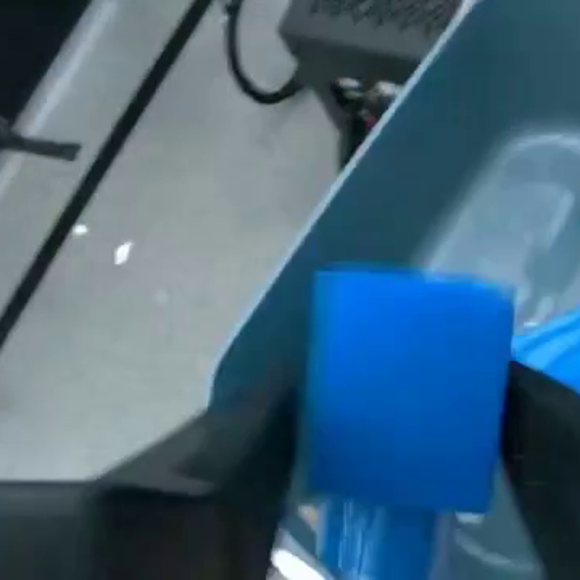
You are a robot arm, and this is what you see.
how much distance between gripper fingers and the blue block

About 2.0 cm from the blue block.

